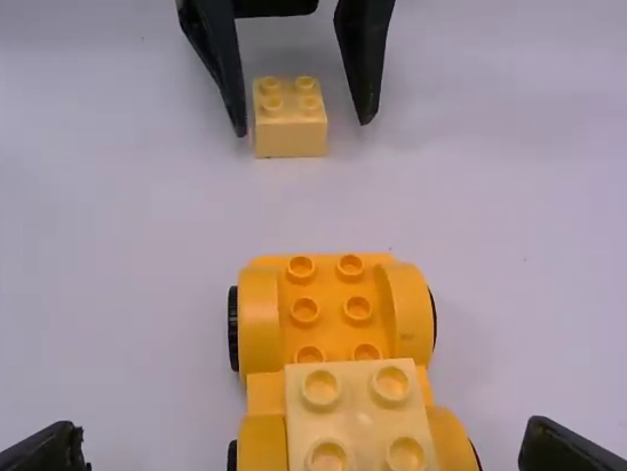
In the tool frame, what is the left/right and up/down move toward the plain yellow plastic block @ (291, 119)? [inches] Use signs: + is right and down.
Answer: -0.2, -2.0
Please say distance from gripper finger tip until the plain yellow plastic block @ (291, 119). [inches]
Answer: 5.7
